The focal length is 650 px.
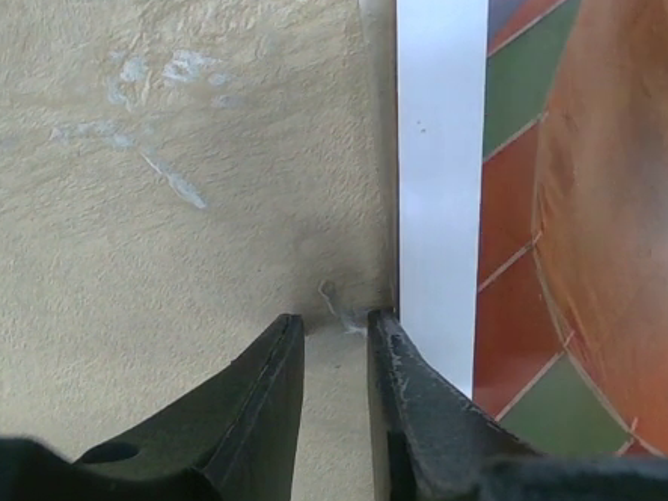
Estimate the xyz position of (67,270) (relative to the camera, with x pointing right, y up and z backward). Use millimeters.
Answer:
(-62, -5, -156)

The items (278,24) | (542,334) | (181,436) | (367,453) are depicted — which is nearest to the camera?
(181,436)

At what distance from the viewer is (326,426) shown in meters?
0.169

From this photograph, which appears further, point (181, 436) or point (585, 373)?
point (585, 373)

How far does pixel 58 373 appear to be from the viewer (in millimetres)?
172

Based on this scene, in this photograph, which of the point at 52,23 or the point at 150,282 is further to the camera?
the point at 150,282

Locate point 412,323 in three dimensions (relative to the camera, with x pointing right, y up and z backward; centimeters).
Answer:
(1.8, -1.7, -14.8)

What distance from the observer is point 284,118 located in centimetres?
13.1

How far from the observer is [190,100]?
0.432ft

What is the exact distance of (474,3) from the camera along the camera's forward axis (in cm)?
11.4

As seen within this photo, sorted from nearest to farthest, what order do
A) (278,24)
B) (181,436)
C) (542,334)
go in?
1. (181,436)
2. (278,24)
3. (542,334)

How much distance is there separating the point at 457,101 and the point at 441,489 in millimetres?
94

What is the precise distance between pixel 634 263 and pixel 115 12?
0.383 feet

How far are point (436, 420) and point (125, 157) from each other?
0.090 meters

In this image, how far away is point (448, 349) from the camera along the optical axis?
15.0cm

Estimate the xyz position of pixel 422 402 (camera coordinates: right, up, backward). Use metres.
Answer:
(0.013, -0.021, -0.092)

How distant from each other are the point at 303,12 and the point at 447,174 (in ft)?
0.138

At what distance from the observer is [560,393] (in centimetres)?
15.0

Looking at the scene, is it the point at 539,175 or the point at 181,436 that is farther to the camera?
the point at 539,175

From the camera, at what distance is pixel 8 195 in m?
0.148

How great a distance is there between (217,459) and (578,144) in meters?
0.091

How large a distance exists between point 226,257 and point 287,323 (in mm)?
23

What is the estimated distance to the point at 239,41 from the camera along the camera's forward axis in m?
0.125
